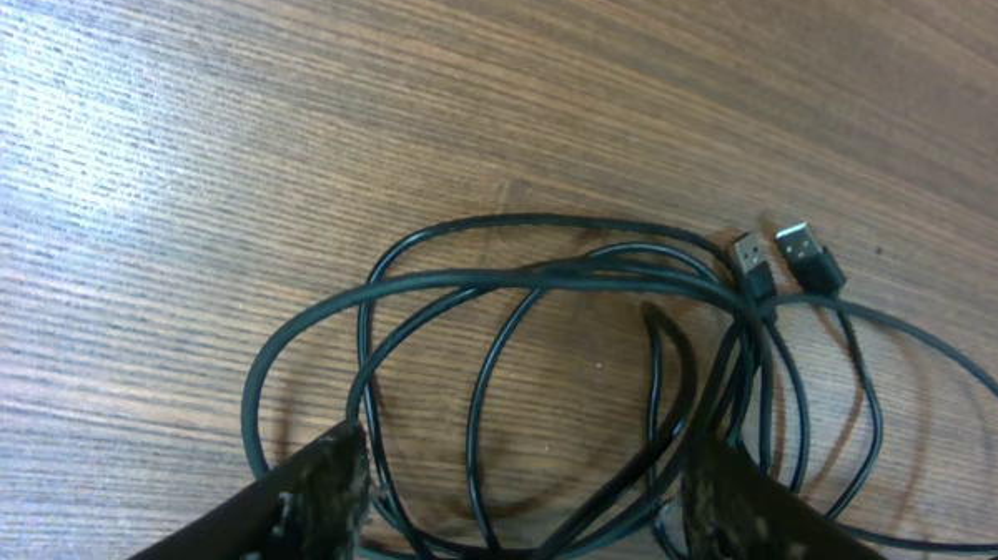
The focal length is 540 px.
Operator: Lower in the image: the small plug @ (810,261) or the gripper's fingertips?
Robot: The gripper's fingertips.
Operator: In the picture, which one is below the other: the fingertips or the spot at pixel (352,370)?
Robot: The fingertips.
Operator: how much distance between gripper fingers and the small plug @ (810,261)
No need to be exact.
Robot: About 6 in.
